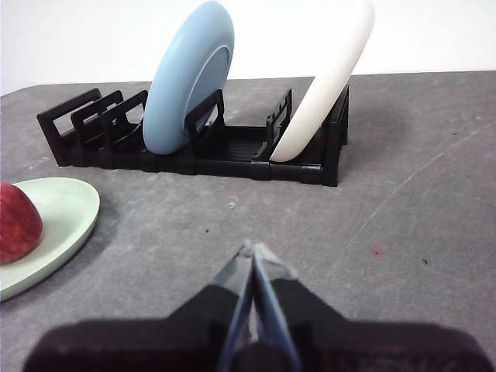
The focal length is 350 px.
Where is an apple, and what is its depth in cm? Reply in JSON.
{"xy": [21, 224], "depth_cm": 31.8}
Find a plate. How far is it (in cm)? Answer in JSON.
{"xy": [66, 203], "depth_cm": 41.2}
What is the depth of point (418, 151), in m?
0.435
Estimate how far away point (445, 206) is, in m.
0.341
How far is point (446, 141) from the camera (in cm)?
44.8
